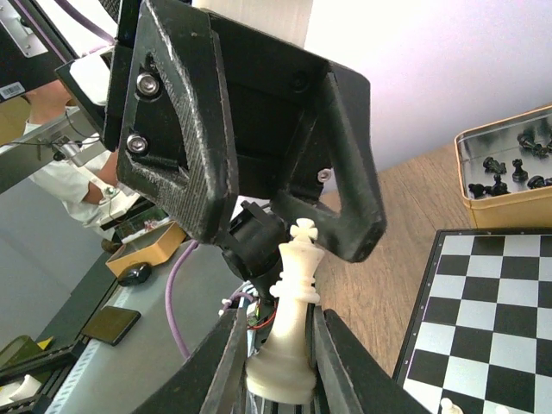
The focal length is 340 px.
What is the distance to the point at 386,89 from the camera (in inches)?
25.26

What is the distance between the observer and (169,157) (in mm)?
128

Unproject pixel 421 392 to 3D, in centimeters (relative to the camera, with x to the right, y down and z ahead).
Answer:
(13.0, 16.5, 29.5)

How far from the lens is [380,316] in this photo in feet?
1.307

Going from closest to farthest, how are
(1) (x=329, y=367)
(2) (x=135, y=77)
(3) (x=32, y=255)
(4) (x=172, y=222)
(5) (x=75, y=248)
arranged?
(1) (x=329, y=367) < (2) (x=135, y=77) < (4) (x=172, y=222) < (3) (x=32, y=255) < (5) (x=75, y=248)

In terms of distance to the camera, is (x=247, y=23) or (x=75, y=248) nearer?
(x=247, y=23)

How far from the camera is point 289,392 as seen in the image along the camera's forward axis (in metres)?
0.078

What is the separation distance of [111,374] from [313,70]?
2.036ft

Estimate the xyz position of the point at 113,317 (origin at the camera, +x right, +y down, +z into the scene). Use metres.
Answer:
(-0.334, 0.230, 0.693)

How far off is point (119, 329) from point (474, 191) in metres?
0.658

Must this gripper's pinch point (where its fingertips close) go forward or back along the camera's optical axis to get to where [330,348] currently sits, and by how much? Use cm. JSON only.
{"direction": "back", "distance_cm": 2.9}

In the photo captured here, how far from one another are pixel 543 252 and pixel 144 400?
534 mm

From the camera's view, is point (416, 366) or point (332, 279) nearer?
point (416, 366)

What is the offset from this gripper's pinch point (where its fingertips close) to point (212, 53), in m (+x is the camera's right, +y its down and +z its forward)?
(-0.019, -0.078, 0.001)

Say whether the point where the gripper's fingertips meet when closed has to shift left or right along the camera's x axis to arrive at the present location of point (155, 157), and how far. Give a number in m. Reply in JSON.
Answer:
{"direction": "left", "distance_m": 0.046}

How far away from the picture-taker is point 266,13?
12.9 cm

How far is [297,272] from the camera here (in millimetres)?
92

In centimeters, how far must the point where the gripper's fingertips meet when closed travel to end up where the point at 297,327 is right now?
1.1

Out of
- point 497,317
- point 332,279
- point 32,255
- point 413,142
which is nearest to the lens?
point 497,317

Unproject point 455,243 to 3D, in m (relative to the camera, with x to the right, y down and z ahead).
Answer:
(0.222, 0.045, 0.408)

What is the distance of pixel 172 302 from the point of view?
658mm

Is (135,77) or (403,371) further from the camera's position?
(403,371)

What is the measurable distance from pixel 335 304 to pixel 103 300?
0.629 metres

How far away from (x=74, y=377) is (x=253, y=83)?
702 mm

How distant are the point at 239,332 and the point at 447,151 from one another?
630mm

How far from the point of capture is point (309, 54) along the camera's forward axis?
0.129m

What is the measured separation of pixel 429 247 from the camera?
44.4 centimetres
